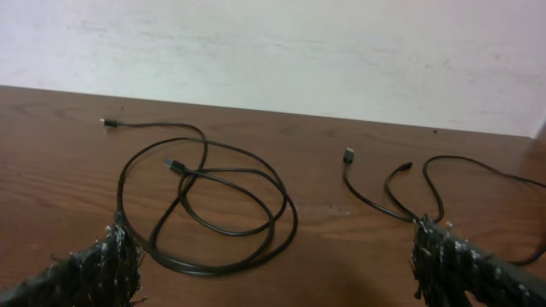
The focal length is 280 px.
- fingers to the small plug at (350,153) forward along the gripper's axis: 0.360 metres.
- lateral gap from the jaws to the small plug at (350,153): Right by 0.134 metres.
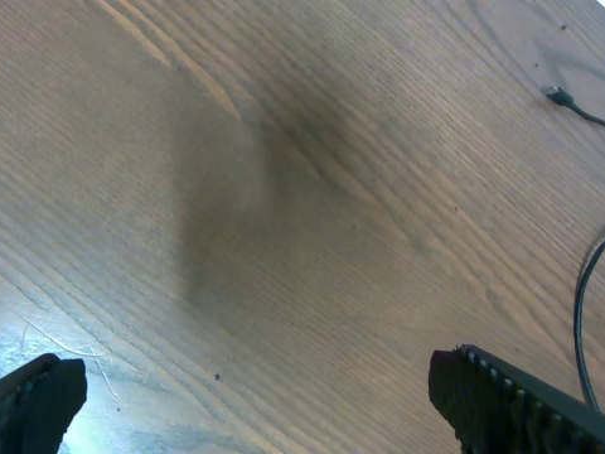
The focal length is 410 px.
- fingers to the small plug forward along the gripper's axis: 0.325 metres.
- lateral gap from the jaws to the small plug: Right by 0.281 metres.
